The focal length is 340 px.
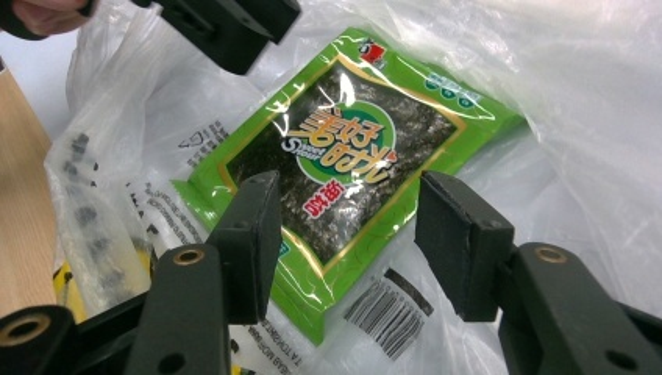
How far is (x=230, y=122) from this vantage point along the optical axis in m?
0.215

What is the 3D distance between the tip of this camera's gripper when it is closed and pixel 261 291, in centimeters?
4.7

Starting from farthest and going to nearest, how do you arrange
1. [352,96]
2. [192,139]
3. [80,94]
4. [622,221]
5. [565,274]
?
1. [80,94]
2. [192,139]
3. [352,96]
4. [622,221]
5. [565,274]

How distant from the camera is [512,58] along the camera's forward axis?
187 mm

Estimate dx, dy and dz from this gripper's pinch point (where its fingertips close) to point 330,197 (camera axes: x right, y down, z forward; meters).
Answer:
(-0.009, -0.002, 0.047)

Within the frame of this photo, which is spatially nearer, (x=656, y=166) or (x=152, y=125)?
(x=656, y=166)

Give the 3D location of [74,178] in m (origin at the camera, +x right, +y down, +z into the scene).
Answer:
(-0.125, -0.004, 0.164)

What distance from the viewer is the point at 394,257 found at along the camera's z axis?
0.148m

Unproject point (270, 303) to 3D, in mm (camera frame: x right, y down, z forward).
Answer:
(-28, 54, 158)

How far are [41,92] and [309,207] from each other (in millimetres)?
299

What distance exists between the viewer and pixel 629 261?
0.131 meters

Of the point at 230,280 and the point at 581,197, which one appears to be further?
the point at 581,197

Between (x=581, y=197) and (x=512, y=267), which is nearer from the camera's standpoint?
(x=512, y=267)

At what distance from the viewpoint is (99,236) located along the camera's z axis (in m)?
0.151

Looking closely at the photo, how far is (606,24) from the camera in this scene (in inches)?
7.31

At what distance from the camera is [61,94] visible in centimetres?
29.2

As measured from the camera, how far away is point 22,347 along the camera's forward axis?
2.03 inches

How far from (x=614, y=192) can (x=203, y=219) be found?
7.41 inches

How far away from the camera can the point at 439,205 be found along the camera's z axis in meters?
0.086

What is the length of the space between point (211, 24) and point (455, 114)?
4.43 inches

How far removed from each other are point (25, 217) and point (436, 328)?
0.980ft

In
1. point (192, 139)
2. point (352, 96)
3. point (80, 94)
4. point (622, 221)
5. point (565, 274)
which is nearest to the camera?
point (565, 274)

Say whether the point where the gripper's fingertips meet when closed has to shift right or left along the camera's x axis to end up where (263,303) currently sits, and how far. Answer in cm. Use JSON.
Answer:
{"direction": "left", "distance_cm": 2.4}

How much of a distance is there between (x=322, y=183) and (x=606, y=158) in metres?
0.129

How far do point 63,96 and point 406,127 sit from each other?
0.299 m

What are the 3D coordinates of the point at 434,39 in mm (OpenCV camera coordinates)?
(63, -88, 203)

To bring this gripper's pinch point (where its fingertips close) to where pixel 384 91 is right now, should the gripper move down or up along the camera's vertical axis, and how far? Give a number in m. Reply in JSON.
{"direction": "up", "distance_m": 0.056}
